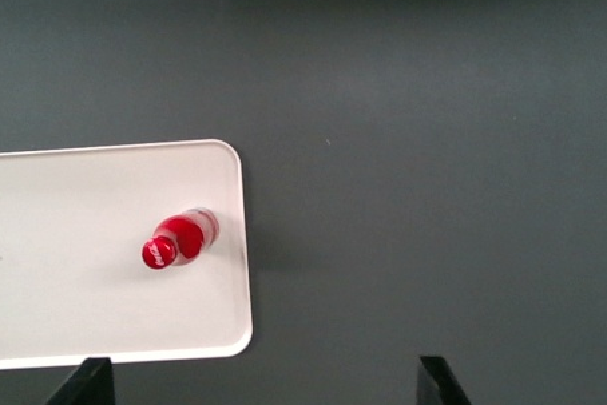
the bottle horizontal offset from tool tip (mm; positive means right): -92
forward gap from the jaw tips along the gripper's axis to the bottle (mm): 331
